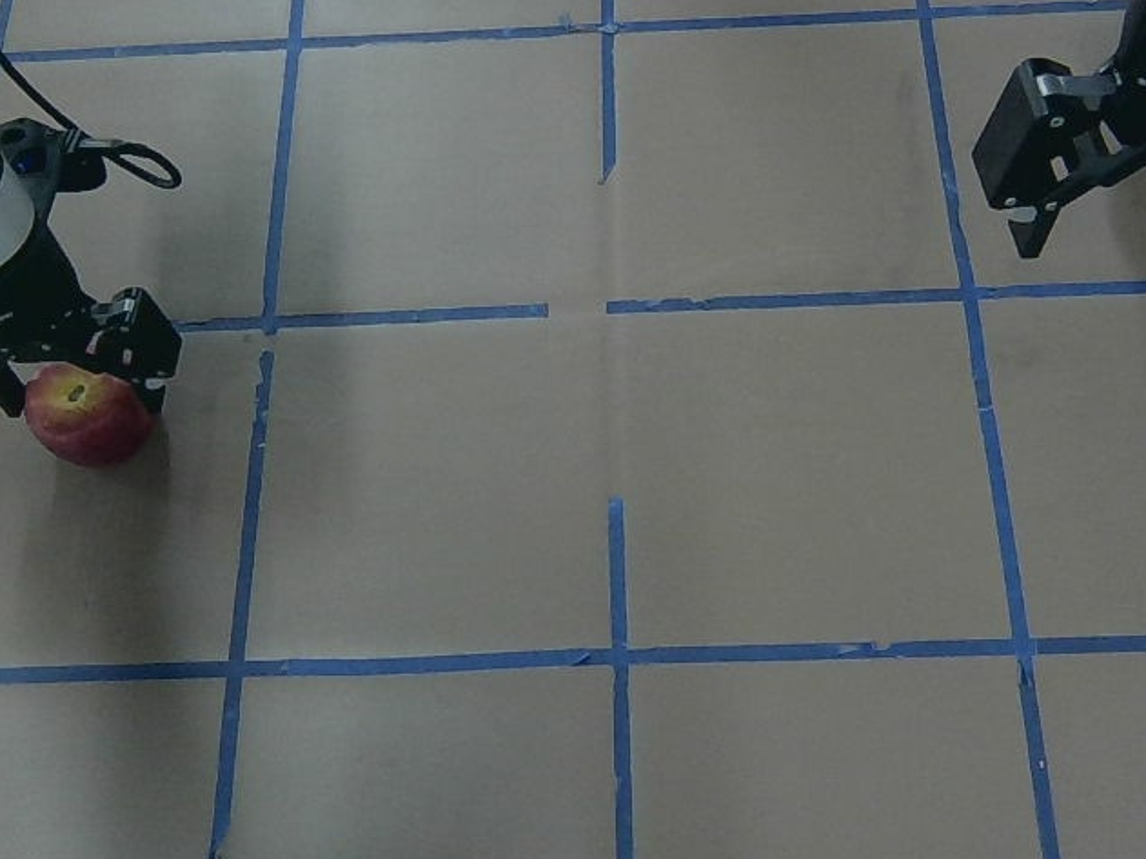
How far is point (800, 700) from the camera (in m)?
0.77
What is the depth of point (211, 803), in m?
0.76
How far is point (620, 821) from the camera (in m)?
0.74
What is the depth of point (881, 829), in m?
0.74
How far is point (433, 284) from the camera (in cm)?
90.1
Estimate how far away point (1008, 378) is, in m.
0.85
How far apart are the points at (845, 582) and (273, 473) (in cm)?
38.1
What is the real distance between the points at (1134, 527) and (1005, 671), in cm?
12.7
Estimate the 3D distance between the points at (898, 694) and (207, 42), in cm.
69.9
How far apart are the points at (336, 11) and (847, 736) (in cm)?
65.1
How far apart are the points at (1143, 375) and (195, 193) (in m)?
0.68
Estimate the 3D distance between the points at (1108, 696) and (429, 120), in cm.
60.5
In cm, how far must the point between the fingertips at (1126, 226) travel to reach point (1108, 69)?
10.7
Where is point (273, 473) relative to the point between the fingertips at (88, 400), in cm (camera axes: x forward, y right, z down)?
3.0, 11.2, 5.0
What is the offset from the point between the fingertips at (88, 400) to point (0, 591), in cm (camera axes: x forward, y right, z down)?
0.8, -6.0, 12.5
